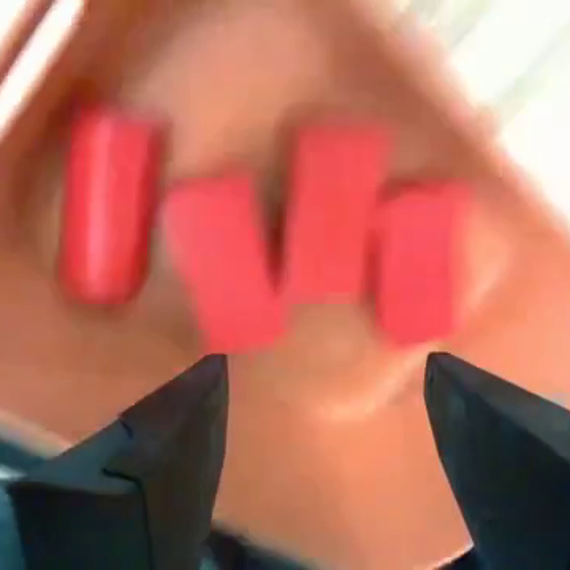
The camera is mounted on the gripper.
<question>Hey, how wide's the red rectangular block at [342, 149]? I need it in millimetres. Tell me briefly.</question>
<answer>The width of the red rectangular block at [342, 149] is 29 mm.</answer>
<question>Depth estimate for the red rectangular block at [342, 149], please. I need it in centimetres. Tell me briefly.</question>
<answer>From the lens, the red rectangular block at [342, 149] is about 16.4 cm away.</answer>
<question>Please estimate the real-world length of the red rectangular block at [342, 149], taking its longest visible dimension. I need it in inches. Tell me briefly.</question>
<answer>The physical length of the red rectangular block at [342, 149] comes to roughly 2.5 in.</answer>
